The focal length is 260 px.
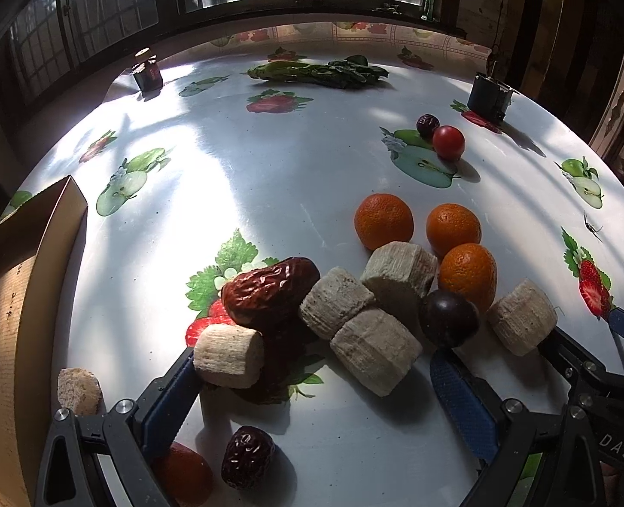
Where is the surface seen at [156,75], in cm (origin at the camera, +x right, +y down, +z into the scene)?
(-32.9, -38.2, 39.1)

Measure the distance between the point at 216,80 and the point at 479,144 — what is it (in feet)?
1.311

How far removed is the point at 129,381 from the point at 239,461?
75mm

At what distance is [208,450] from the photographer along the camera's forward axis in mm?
83

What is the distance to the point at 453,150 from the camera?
18.3cm

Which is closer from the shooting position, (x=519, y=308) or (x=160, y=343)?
(x=519, y=308)

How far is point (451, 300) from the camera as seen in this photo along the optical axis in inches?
3.49

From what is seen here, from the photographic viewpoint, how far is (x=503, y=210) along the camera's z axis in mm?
163

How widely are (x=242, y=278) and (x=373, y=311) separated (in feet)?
0.175

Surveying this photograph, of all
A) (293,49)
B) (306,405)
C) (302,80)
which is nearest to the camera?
(306,405)

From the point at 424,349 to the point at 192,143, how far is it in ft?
0.817

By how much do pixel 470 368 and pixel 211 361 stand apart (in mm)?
115

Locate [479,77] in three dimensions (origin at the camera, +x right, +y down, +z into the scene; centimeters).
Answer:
(22.1, -24.4, 24.2)

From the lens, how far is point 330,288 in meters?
0.100

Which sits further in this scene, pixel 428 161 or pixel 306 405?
pixel 428 161

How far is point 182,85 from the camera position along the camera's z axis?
36.4cm

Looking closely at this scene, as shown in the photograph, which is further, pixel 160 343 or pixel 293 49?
pixel 293 49

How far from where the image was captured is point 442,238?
0.125 meters

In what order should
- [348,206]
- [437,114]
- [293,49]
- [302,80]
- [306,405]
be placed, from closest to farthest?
[306,405], [348,206], [437,114], [302,80], [293,49]

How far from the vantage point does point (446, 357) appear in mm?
90

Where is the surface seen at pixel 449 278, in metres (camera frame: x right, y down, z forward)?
(0.060, 0.010, 0.103)

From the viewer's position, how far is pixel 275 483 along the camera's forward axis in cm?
7.6

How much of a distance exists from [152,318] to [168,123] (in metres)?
0.251
